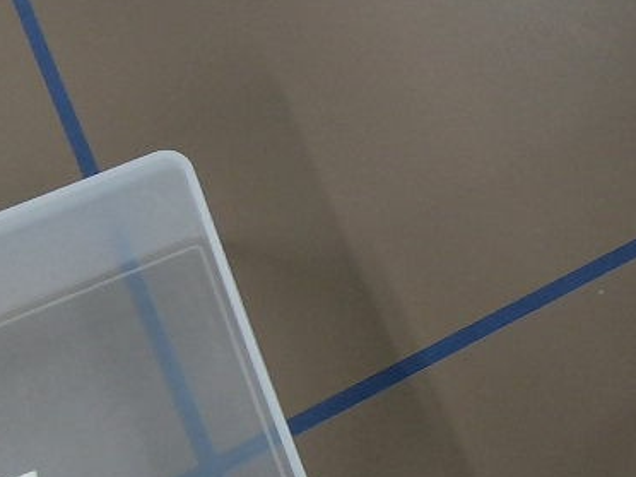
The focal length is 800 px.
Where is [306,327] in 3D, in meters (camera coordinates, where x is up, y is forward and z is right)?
(-0.051, 0.466, -0.006)

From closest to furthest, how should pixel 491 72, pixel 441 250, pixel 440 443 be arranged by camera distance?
pixel 440 443
pixel 441 250
pixel 491 72

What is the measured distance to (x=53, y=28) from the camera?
0.533 metres

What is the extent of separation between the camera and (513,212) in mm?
482

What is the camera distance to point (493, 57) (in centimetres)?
51.4

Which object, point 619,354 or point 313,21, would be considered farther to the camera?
point 313,21

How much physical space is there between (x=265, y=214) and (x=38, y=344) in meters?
0.149

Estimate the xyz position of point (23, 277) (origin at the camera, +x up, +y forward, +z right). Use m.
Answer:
(-0.021, 0.449, -0.160)

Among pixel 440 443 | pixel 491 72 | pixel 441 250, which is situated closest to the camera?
pixel 440 443

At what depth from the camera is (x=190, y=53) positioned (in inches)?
20.61

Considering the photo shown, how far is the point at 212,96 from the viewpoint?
0.513m

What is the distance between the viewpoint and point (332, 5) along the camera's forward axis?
0.530m

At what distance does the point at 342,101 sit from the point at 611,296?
205mm

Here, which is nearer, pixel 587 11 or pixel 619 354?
pixel 619 354

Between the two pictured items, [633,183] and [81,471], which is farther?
[633,183]

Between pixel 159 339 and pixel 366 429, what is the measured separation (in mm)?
129

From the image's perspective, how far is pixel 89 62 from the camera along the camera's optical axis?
1.720 ft

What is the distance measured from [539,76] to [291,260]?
0.664 ft

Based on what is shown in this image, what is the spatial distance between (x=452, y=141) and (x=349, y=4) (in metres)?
0.120

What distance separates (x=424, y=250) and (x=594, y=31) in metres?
0.194

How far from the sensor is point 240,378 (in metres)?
0.459

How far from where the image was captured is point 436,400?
45.0 centimetres

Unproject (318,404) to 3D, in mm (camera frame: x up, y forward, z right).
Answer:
(-93, 453, 1)
